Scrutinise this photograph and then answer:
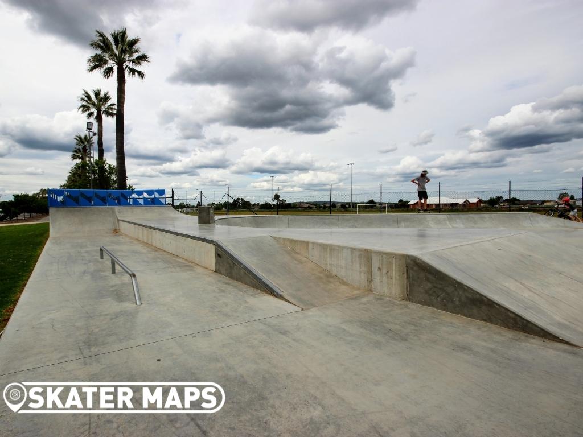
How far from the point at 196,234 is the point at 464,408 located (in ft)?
21.3

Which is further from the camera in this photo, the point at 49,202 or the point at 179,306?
the point at 49,202

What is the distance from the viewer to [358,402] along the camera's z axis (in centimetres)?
211

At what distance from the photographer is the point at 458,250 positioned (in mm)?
4758

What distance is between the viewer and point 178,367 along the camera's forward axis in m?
2.57

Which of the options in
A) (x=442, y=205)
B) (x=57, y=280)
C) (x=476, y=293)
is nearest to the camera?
(x=476, y=293)

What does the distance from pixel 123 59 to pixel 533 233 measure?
2473 centimetres

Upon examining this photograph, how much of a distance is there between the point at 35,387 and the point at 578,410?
3.72m

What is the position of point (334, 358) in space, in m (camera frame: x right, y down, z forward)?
(0.37, 1.22, 2.72)

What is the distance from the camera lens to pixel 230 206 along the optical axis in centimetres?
2450

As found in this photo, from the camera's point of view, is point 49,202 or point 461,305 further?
point 49,202

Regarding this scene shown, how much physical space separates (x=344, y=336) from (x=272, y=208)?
20374 mm

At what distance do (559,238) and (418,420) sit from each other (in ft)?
24.6

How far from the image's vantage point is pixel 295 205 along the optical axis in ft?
80.5

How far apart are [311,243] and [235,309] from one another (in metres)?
2.19

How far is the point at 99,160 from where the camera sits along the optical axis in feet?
89.0

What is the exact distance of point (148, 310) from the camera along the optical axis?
403cm

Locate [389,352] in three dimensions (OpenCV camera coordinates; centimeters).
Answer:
(89, 121, 284)

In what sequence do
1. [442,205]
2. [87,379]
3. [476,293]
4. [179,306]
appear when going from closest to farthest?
[87,379], [476,293], [179,306], [442,205]

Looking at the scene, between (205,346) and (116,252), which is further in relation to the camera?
(116,252)

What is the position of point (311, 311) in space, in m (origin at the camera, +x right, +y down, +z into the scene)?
(0.26, 1.20, 4.03)

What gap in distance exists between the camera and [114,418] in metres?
1.98

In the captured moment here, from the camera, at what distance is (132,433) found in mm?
1844
